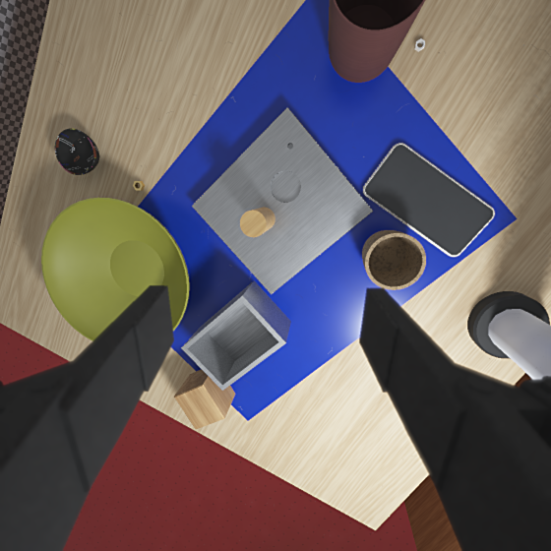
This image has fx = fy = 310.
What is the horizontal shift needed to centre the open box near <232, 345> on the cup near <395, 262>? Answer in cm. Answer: roughly 23.0 centimetres
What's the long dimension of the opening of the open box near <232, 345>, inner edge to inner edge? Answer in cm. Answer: roughly 10.7 centimetres
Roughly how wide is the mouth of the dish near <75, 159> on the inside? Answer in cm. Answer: roughly 5.7 centimetres
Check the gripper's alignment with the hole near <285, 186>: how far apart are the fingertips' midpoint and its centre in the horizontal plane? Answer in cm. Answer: roughly 5.7 centimetres
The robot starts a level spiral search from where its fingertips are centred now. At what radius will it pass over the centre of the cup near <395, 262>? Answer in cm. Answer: roughly 11.2 centimetres
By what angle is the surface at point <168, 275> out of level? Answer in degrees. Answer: roughly 30 degrees
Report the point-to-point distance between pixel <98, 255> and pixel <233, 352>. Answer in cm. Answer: roughly 25.3 centimetres
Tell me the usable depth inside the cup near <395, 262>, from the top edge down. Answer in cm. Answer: roughly 5.8 centimetres
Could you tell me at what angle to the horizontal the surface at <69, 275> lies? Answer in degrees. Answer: roughly 44 degrees
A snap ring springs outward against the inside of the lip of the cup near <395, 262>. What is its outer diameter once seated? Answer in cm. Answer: roughly 6.0 centimetres
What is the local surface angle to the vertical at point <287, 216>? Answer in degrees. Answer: roughly 90 degrees
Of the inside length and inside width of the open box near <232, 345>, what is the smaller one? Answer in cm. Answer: roughly 7.1 centimetres
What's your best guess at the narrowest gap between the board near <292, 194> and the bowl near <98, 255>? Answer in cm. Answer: roughly 4.8 centimetres
